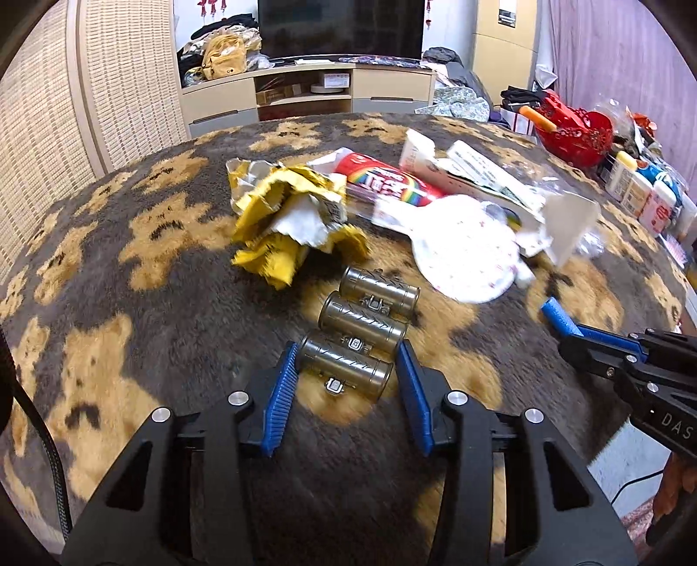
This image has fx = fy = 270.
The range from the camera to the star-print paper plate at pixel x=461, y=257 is 14.9 centimetres.
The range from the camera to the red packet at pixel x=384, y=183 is 18.1 centimetres.
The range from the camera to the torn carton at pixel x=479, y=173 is 17.3 centimetres.
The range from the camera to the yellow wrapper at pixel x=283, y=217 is 11.1 centimetres.
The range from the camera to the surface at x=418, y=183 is 17.8 centimetres.
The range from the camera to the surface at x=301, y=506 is 7.4 centimetres.
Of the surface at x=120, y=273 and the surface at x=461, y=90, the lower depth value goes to the surface at x=120, y=273.
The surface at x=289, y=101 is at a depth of 117.7 centimetres.
